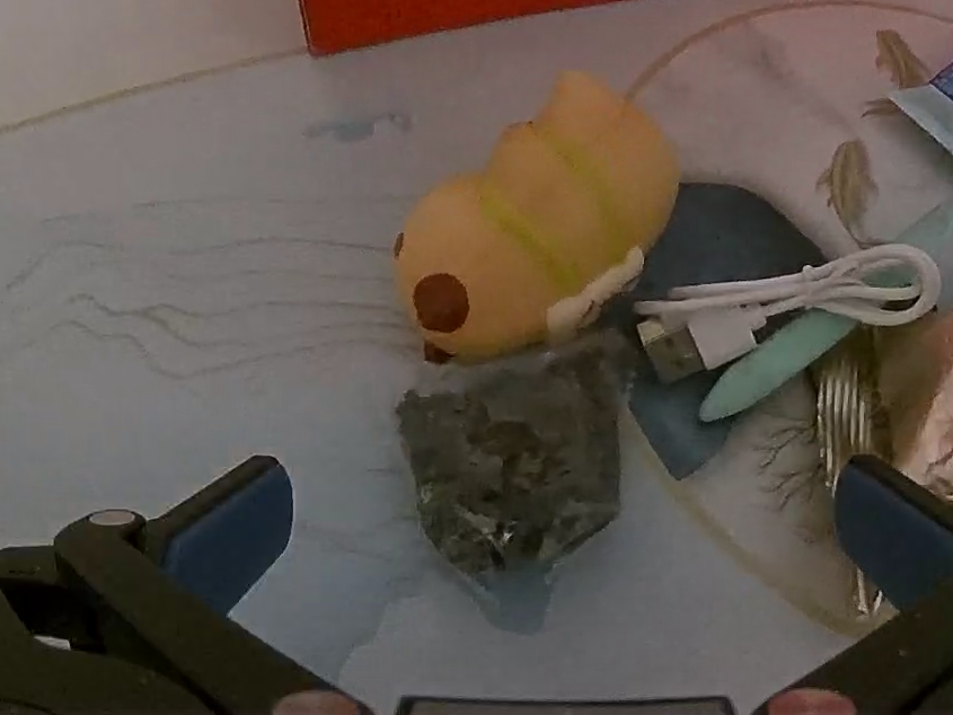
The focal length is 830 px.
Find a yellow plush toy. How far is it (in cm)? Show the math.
Location: (513, 256)
Opposite edges: (423, 334), (656, 126)
Apparent size = sqrt((656 - 423)^2 + (334 - 126)^2) = 312 px
True size: about 7.6 cm
Depth = focal length * true size / apparent size = 830 * 7.6 / 312 = 20.2 cm
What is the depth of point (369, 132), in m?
0.250
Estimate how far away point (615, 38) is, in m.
0.279
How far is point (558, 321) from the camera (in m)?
0.190
